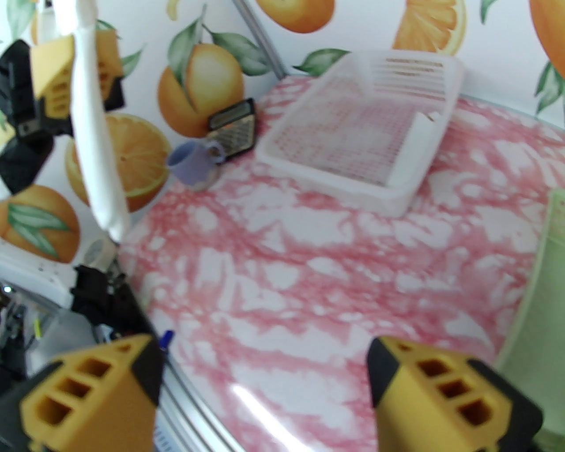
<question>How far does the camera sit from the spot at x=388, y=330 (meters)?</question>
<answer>~0.302 meters</answer>
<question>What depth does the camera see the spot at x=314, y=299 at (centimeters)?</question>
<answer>~37.5 centimeters</answer>
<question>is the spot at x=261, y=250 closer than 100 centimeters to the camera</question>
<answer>Yes</answer>
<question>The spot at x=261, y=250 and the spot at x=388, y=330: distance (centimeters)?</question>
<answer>~23.9 centimeters</answer>
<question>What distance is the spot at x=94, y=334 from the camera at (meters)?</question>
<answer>~0.527 meters</answer>
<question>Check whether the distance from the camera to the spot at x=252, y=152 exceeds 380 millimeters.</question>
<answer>Yes</answer>
